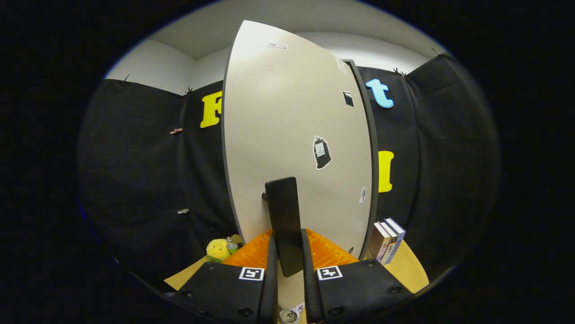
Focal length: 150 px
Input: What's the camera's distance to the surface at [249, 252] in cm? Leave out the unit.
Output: 9.0
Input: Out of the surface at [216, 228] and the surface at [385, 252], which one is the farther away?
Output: surface at [216, 228]
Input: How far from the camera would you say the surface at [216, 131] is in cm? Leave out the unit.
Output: 86.6
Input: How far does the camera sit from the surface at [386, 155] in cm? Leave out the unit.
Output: 79.6
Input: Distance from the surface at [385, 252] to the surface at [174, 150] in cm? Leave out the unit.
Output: 144.1
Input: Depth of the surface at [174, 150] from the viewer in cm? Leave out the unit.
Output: 84.2
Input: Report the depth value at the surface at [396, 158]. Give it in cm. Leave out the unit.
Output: 78.4
